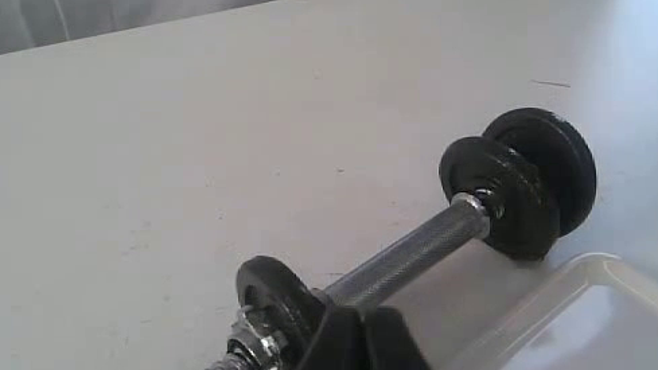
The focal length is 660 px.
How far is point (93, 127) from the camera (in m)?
0.549
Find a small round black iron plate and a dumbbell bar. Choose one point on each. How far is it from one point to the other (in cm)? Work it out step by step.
Small round black iron plate: at (536, 133), depth ≈ 44.4 cm
Dumbbell bar: at (518, 182), depth ≈ 40.5 cm
Offset across the image ≈ 3.9 cm
Depth offset = 44.4 - 40.5 = 3.9 cm
Distance = √(offset across the image² + depth offset²) = √(3.9² + 3.9²) = 5.5 cm
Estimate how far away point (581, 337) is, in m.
0.396
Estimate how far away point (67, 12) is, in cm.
68.1
